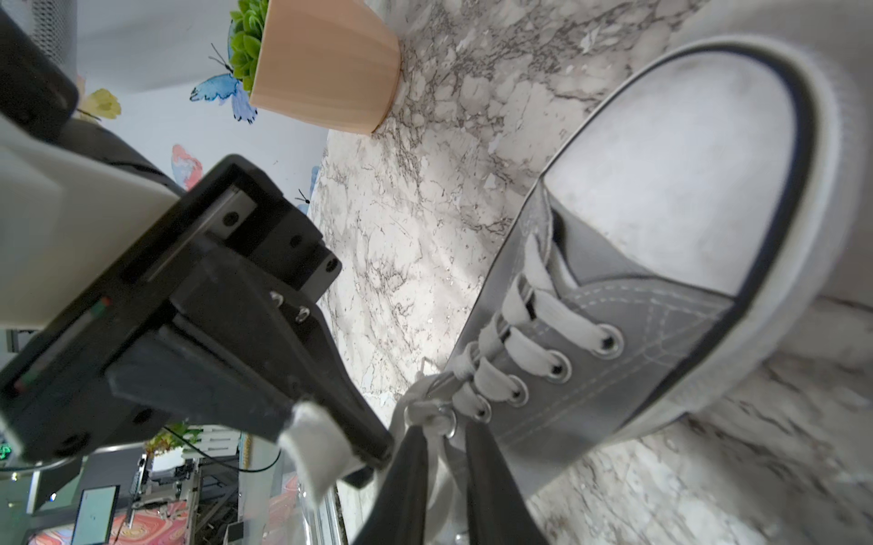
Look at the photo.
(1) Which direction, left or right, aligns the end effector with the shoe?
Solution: Right, I think.
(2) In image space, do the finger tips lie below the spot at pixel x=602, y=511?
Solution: No.
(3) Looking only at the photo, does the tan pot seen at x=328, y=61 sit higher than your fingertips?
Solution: Yes.
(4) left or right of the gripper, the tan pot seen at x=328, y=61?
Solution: Confirmed: left.
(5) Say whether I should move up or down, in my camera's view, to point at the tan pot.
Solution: Up.
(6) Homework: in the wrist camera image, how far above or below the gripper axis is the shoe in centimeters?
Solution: About 5.8 cm up.
